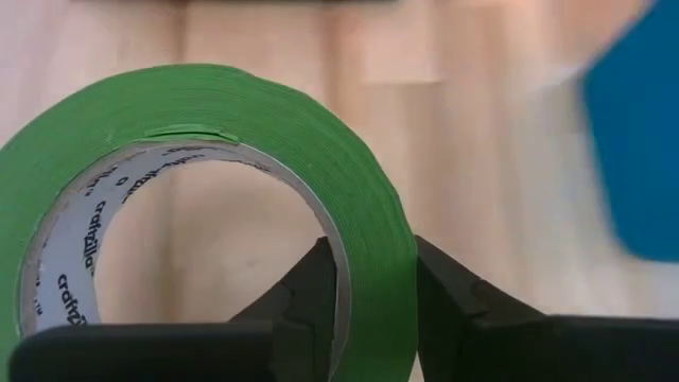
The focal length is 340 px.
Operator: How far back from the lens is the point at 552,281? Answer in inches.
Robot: ~6.6 inches
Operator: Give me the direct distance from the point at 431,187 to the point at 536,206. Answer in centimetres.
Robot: ~5.6 centimetres
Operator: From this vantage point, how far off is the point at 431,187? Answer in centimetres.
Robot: ~17.4 centimetres
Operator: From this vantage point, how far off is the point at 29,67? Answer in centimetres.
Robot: ~17.2 centimetres
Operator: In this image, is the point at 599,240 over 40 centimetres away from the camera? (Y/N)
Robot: N
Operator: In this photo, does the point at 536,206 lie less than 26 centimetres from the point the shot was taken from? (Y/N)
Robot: Y
